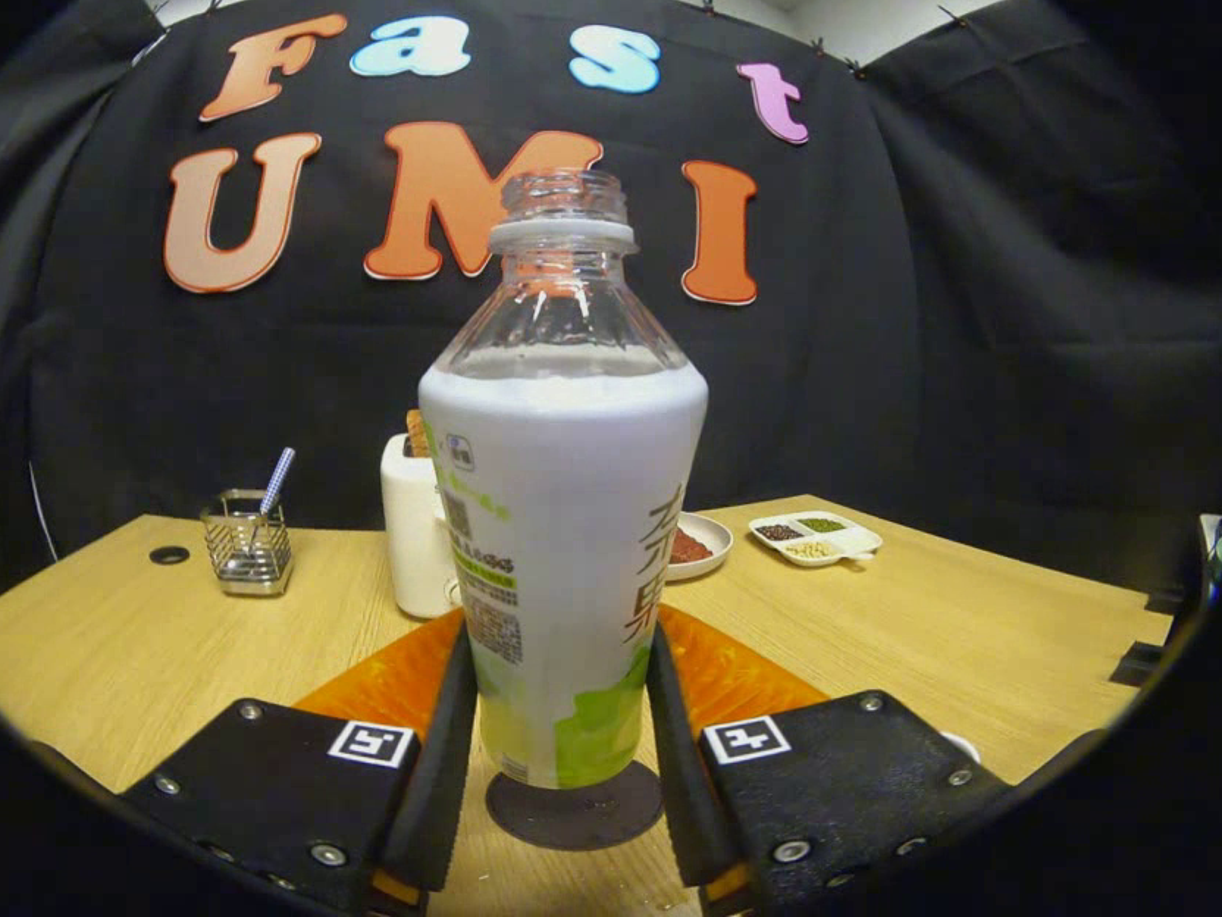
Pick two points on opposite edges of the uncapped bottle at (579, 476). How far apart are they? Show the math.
Physical size ≈ 5.0 cm
Endpoints: (442, 503), (695, 455)
Size in the image = √((695 - 442)² + (503 - 455)²) = 258 px
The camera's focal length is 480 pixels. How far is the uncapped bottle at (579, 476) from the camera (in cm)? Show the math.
Depth = focal length × physical size / size in the image = 480 × 5.0 / 258 = 9.3 cm
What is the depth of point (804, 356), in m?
0.817
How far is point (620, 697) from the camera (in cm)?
10.6
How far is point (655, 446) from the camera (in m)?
0.083
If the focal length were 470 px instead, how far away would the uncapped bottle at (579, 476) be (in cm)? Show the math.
Depth = focal length × physical size / size in the image = 470 × 5.0 / 258 = 9.1 cm
